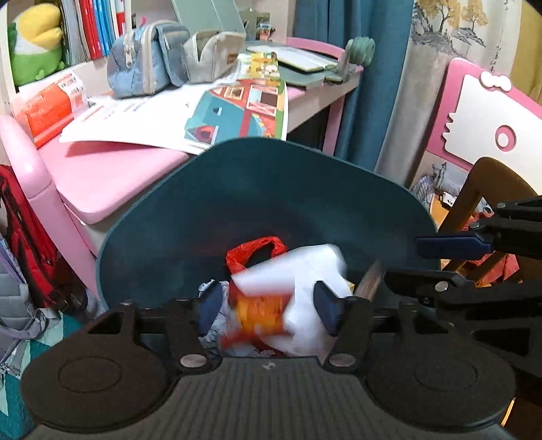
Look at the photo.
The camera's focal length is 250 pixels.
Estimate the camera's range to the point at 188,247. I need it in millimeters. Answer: Looks like 237 mm.
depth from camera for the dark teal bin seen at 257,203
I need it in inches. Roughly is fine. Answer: The dark teal bin seen at 257,203 sits about 11 in away.
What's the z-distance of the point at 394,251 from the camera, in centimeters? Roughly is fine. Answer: Its depth is about 23 cm.
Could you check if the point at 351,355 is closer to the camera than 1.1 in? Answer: no
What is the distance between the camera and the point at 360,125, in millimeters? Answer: It's 1024 mm away.
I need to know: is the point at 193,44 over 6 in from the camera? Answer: yes
